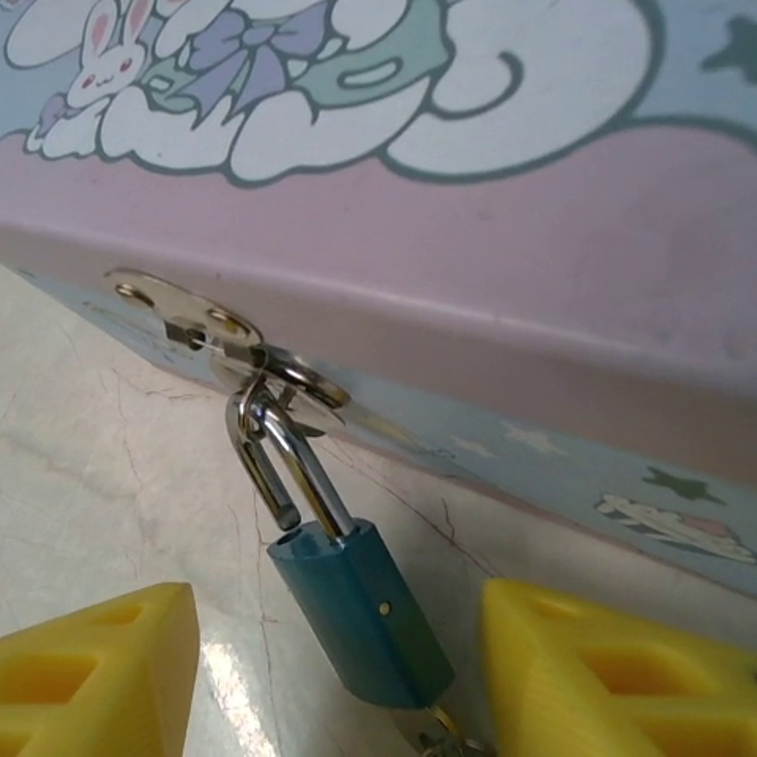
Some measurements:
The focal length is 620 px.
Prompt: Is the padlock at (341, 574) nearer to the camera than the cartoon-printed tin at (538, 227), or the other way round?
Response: the cartoon-printed tin

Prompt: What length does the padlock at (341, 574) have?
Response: approximately 49 millimeters

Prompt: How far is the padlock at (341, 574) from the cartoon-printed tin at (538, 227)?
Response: approximately 56 millimeters

